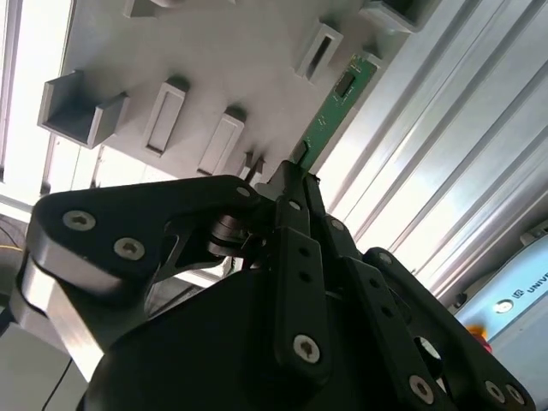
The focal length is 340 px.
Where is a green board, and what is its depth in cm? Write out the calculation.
Pixel: (341, 98)
Opposite edges: (299, 164), (366, 60)
Apparent size = sqrt((366 - 299)^2 + (164 - 60)^2) = 124 px
Real size: about 5.6 cm
Distance = focal length * real size / apparent size = 340 * 5.6 / 124 = 15.4 cm
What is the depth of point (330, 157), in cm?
28.5
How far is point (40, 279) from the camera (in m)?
0.073
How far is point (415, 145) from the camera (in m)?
0.279
